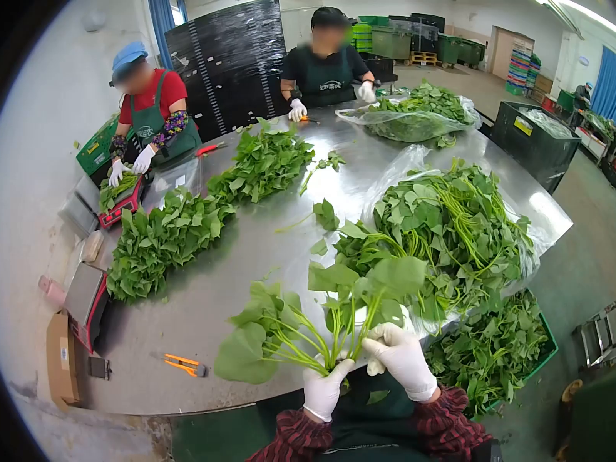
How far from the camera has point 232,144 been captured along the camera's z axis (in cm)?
115.1

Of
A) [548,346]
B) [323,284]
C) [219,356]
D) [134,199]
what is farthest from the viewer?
[134,199]

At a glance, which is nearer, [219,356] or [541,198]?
[219,356]

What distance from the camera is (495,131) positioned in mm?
943

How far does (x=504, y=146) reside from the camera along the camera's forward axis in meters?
0.895

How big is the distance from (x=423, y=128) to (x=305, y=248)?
2.283 feet

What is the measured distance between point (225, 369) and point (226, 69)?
2.679m

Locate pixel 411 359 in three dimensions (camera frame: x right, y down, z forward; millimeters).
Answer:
(137, 176, 264)

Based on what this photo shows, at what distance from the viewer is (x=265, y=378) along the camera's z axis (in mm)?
292

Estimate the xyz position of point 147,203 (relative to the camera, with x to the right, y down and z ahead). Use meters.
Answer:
(-0.855, -0.155, 1.038)

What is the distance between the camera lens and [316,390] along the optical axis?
29.3 cm

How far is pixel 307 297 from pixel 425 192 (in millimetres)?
424

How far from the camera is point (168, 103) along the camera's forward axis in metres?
0.967

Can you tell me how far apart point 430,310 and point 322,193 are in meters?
3.700

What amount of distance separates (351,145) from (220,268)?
841mm

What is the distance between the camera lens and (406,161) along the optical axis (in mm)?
763

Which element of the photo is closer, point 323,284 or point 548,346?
point 323,284

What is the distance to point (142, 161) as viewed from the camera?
940 millimetres

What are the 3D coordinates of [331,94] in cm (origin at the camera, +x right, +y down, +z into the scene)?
(11.5, -81.4, 124.0)

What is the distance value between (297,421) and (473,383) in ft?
1.913

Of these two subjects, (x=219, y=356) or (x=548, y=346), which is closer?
(x=219, y=356)

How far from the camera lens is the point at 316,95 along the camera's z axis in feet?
4.016

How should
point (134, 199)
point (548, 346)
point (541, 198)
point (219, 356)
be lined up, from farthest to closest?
point (134, 199)
point (541, 198)
point (548, 346)
point (219, 356)
